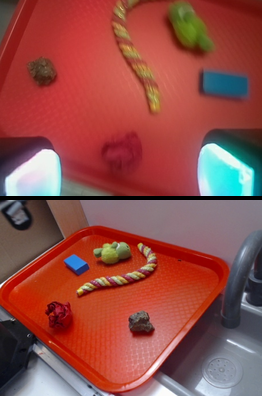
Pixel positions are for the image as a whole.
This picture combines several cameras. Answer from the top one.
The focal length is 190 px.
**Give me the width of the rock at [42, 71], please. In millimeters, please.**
about 30 mm

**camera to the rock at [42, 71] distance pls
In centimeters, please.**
about 23.8 cm

